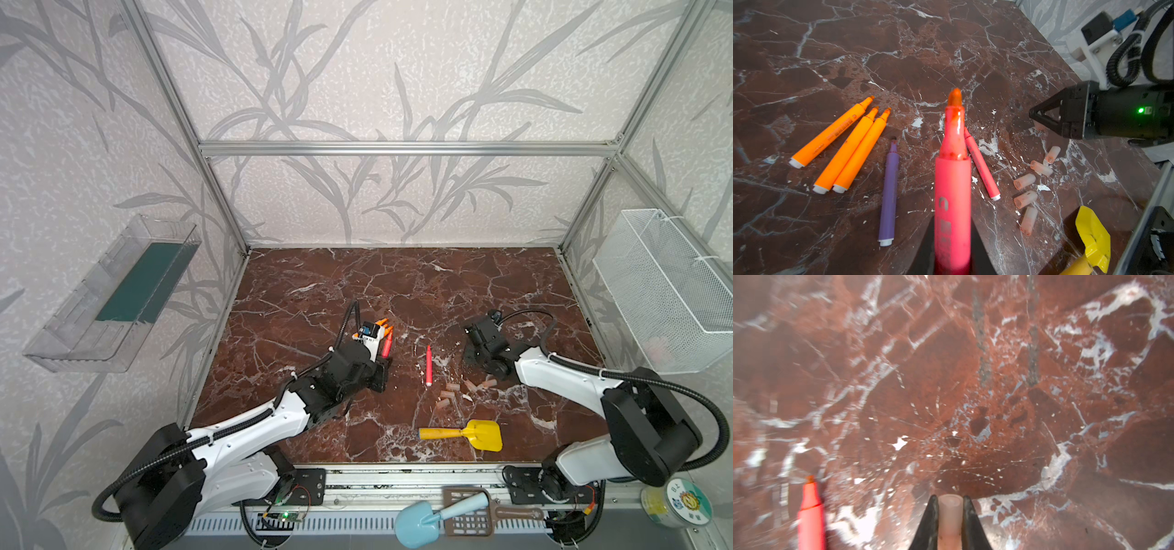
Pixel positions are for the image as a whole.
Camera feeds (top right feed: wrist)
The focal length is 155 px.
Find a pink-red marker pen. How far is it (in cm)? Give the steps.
Pixel: (952, 186)
Opposite edges: (935, 181), (971, 182)
Span in the image = sqrt((971 - 935)^2 + (182 - 181)^2) = 36 px
Actual span ≈ 1.4 cm
Depth = focal length * actual span / span in the image = 155 * 1.4 / 36 = 6.0 cm
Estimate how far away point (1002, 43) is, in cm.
44.3
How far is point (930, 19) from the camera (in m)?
0.382
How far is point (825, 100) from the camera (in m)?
0.221
